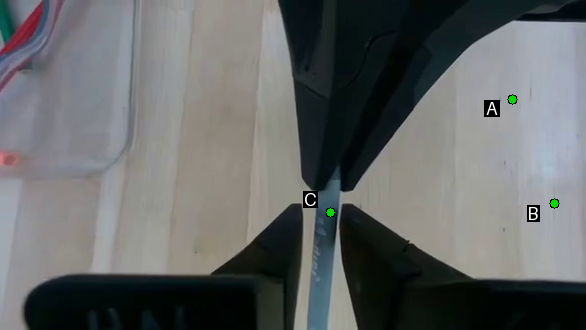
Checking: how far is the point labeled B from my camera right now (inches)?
About 8.2 inches.
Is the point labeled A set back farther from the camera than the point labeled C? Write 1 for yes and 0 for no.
1
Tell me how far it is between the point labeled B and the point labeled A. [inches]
It comes to 3.1 inches.
